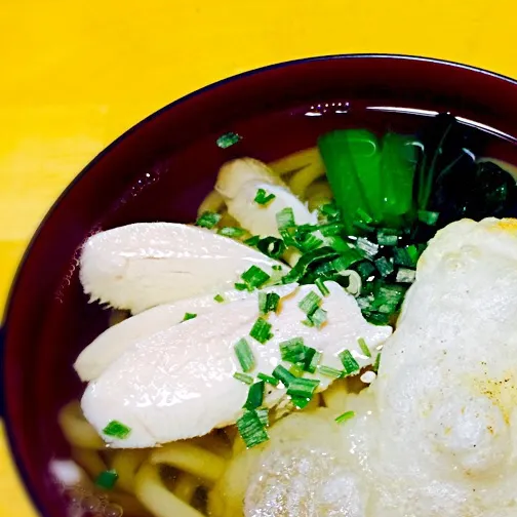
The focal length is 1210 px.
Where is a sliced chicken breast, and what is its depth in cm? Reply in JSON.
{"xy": [208, 365], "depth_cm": 27.1}
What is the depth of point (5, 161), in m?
0.348
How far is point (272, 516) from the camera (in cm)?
26.2
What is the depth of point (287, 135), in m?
0.313
